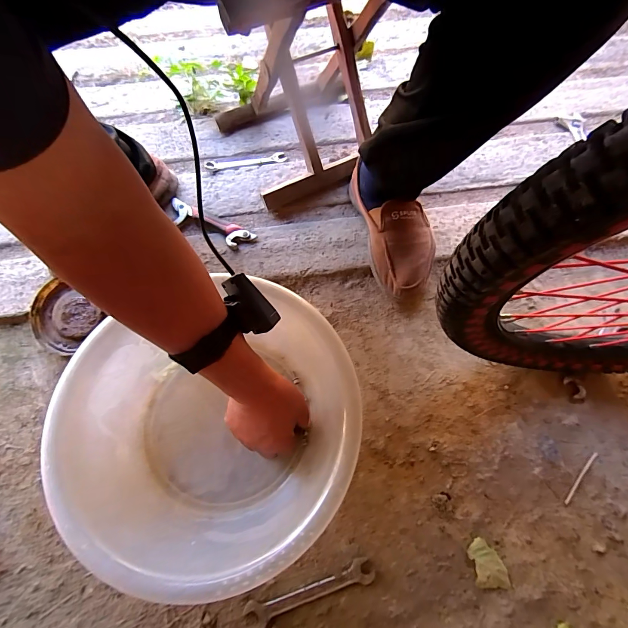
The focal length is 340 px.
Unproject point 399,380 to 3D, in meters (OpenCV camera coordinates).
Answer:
(0.126, 0.098, 0.496)

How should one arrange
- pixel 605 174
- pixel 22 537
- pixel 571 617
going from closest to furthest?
pixel 605 174, pixel 571 617, pixel 22 537

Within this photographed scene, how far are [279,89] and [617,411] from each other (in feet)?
2.31

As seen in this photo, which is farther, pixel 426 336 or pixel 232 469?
pixel 426 336

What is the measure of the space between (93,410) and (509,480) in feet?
1.74

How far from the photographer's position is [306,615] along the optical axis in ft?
1.29

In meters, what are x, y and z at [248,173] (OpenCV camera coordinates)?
(-0.122, -0.264, 0.645)

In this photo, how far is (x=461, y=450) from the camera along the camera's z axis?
0.45 metres

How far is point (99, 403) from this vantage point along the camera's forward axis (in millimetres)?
416

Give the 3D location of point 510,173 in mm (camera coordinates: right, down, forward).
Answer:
(365, -261, 628)

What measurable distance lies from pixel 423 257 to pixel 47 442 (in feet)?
1.73

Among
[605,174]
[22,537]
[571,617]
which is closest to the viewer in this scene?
[605,174]

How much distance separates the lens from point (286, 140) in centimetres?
67.8

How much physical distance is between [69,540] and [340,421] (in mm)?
290

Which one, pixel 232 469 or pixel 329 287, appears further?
pixel 329 287

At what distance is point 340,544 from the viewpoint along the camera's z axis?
1.365ft

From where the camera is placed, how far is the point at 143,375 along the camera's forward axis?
0.48 meters

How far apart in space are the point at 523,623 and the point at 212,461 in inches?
16.24

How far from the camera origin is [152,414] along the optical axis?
0.48 metres

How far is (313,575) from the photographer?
1.322 feet

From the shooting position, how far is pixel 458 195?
61.9 cm

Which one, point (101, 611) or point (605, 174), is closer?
point (605, 174)

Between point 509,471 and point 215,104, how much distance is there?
858 mm
